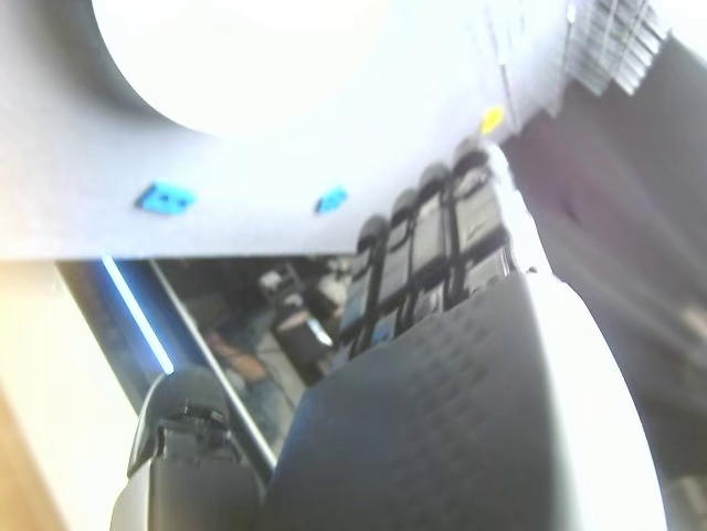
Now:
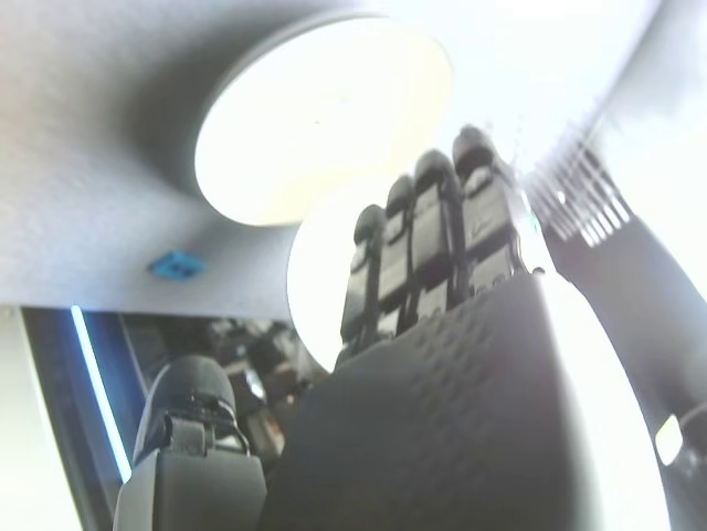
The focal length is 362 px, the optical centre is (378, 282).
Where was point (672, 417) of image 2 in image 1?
out of view
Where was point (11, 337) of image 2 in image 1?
[62, 307]
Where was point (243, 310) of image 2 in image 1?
[266, 243]
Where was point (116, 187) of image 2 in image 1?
[50, 104]
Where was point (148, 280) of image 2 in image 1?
[142, 217]
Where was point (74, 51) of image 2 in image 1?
out of view
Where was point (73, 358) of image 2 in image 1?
[124, 318]
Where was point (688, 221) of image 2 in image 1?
out of view
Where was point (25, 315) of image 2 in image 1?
[71, 286]
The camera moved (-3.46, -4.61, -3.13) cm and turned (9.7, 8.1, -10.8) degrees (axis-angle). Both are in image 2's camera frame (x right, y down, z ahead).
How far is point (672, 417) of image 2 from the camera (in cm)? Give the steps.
In image 1: out of view, so can't triangulate
Depth by eye ≈ 57.0 cm
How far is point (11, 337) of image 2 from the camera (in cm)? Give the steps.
In image 1: (62, 307)
Lens distortion: too large to triangulate
Depth by eye ≈ 44.4 cm
